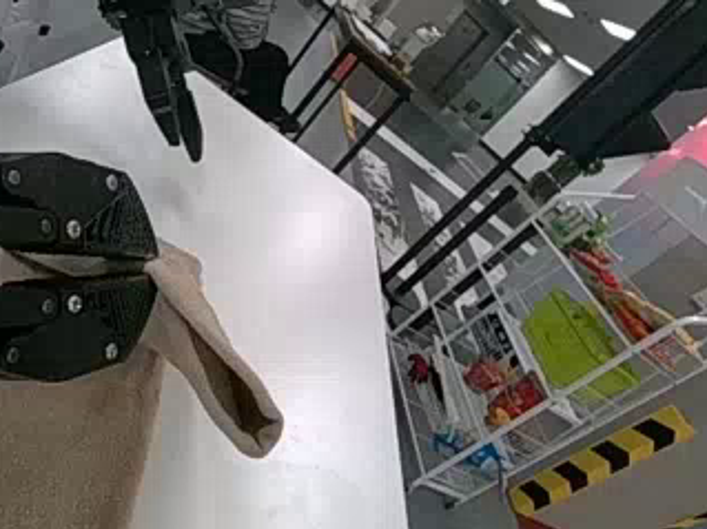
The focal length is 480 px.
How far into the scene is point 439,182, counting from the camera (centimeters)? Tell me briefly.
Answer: The camera is separated from point 439,182 by 600.2 cm.
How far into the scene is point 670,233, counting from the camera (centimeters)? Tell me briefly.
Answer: The camera is separated from point 670,233 by 227.2 cm.
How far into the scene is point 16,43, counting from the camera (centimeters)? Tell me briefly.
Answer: The camera is separated from point 16,43 by 138.5 cm.
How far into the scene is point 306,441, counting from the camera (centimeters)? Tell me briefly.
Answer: The camera is separated from point 306,441 by 50.2 cm.
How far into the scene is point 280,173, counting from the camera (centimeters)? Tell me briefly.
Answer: The camera is separated from point 280,173 by 89.5 cm.
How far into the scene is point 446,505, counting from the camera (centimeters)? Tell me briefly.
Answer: The camera is separated from point 446,505 by 189.6 cm.
